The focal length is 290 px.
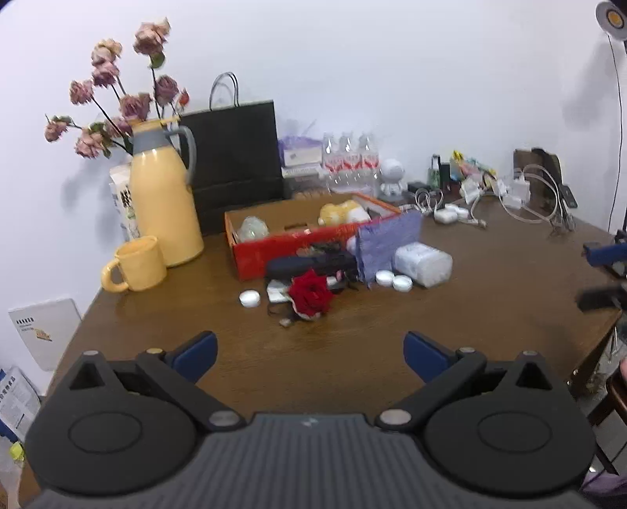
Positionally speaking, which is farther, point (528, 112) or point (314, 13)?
point (528, 112)

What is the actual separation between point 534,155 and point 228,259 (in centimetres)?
139.9

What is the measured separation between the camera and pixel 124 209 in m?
0.593

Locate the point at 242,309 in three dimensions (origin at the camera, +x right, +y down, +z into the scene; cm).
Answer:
(-10.2, 7.2, 42.4)

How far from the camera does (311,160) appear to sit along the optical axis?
689 mm

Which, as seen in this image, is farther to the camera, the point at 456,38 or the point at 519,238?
the point at 456,38

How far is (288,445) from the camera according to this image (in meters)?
0.051

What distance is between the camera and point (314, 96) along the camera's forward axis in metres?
0.762

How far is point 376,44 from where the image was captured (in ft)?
2.386

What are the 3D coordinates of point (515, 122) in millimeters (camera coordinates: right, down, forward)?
(920, -626, 968)

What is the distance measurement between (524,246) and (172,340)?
705 millimetres

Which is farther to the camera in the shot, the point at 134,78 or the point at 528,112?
the point at 528,112

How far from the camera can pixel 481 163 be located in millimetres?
1001

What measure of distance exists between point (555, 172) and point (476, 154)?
1.803 feet

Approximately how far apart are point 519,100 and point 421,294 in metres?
1.221

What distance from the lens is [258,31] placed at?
24.99 inches

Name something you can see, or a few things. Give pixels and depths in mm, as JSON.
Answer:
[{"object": "brown wooden table", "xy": [490, 282], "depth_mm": 424}]

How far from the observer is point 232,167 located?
0.695 metres
